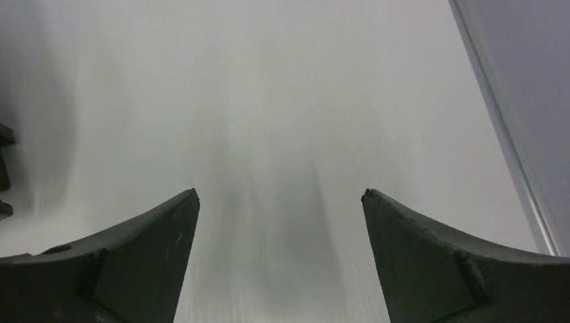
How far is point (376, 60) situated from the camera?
263mm

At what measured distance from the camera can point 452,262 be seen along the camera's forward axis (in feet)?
0.23

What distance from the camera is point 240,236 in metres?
0.19

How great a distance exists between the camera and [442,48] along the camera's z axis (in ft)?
0.93

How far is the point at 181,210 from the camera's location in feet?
0.41

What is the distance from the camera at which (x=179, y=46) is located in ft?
0.75

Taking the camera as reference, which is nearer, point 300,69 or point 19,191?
point 19,191

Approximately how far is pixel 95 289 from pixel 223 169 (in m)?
0.14

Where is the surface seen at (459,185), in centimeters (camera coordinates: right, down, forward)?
(14.6, 1.9, 23.9)

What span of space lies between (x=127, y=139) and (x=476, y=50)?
0.39m

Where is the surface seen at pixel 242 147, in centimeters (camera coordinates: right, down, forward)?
(-3.0, -1.1, 21.2)

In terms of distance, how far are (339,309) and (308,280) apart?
27mm

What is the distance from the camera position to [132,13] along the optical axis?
0.751 feet

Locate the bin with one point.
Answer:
[5, 173]

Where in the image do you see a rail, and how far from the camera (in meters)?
(506,128), 0.315 meters

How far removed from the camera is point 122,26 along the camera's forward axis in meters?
0.22

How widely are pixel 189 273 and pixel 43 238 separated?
0.289ft

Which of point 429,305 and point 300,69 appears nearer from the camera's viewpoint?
point 429,305

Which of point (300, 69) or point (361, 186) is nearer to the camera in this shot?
point (361, 186)
